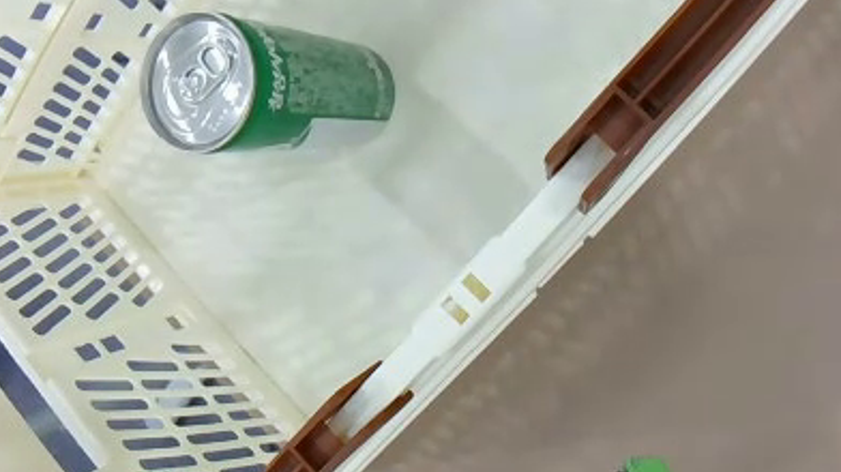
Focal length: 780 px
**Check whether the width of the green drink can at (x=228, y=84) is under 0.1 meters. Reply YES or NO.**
YES.

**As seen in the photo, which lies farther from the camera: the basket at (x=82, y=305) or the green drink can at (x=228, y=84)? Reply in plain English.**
Depth comparison of the basket at (x=82, y=305) and the green drink can at (x=228, y=84): the farther is the basket.

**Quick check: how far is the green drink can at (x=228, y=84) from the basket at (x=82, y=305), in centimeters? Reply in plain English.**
The estimated distance from the basket at (x=82, y=305) to the green drink can at (x=228, y=84) is 16.5 centimeters.

